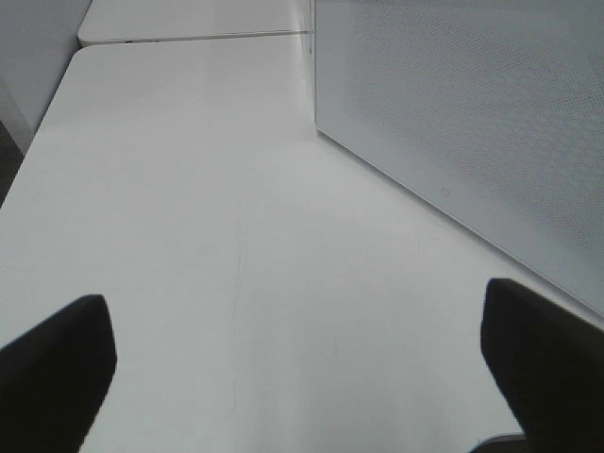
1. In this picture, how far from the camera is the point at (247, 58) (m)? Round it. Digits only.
0.67
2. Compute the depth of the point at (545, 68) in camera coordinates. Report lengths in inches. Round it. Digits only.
12
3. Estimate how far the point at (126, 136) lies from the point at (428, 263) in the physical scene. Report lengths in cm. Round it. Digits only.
38
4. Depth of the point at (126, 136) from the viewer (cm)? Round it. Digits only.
57
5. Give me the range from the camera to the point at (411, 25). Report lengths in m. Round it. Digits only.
0.37
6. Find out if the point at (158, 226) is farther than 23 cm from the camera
yes
